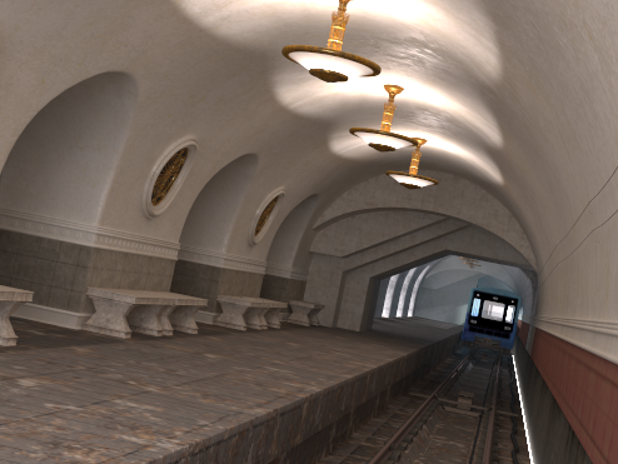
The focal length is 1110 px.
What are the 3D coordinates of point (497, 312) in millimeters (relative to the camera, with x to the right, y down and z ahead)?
(7908, 3358, 46335)

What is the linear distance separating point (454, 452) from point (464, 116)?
17.5 ft

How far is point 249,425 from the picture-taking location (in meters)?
8.43

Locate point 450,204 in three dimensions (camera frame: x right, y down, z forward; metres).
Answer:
(3.23, -0.63, 25.04)

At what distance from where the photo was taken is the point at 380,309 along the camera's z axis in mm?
44330

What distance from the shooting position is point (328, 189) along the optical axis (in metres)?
23.9

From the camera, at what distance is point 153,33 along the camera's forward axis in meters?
11.3

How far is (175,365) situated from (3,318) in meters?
1.84

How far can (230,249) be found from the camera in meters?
19.4

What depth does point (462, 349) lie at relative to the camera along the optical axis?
54.8 meters

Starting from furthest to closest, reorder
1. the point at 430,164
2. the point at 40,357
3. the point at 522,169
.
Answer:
the point at 430,164
the point at 522,169
the point at 40,357

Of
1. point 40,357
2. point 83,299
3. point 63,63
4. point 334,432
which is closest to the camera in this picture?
point 40,357

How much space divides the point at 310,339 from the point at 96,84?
8922 millimetres

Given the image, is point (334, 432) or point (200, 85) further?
point (334, 432)

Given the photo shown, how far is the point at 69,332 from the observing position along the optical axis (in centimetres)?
1268

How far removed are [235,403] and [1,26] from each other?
11.9 feet

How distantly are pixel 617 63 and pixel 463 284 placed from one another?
57110mm

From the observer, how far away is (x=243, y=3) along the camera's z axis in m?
11.5

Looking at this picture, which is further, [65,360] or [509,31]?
[65,360]

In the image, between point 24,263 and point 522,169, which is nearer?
point 24,263

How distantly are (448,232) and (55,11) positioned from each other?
17.9 meters

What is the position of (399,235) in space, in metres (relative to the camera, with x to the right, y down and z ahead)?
(2.16, 0.09, 26.26)

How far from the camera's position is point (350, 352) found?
18.8 metres
